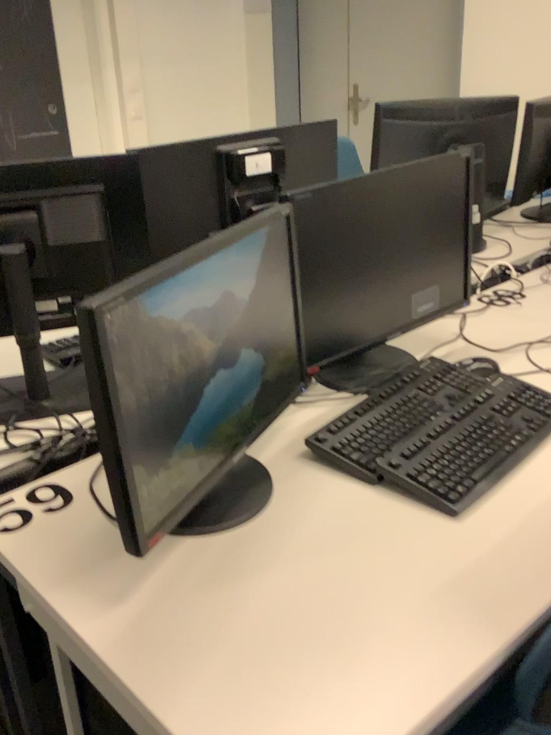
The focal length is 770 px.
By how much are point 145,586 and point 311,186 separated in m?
0.87

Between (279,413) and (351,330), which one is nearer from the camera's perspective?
(279,413)

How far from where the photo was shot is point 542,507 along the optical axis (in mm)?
1229

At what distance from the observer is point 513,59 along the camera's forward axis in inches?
136

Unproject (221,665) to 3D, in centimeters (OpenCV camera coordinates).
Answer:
(-7, 37, 96)

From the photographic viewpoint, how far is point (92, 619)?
1.04 metres

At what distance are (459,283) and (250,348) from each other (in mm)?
709

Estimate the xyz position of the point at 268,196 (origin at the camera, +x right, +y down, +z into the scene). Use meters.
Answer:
(-0.02, -0.40, 1.78)

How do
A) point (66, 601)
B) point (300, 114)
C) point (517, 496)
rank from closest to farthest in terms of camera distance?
1. point (66, 601)
2. point (517, 496)
3. point (300, 114)

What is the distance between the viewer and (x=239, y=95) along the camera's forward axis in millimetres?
4929

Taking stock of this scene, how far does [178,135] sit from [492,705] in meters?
4.16

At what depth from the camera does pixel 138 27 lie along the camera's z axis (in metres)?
4.22

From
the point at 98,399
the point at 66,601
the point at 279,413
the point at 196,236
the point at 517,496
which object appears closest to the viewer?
the point at 98,399

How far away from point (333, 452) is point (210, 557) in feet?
1.03

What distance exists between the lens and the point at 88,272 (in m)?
1.62

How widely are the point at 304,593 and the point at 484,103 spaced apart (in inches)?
80.8

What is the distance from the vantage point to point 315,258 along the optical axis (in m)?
1.46

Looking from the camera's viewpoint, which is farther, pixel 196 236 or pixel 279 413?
pixel 196 236

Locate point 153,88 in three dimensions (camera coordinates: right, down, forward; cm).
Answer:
(-71, -161, 442)

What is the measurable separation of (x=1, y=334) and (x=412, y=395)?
33.4 inches

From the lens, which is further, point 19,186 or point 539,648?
point 19,186

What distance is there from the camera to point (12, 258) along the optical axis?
1512 millimetres

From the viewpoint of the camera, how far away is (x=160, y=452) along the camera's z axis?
1066 mm
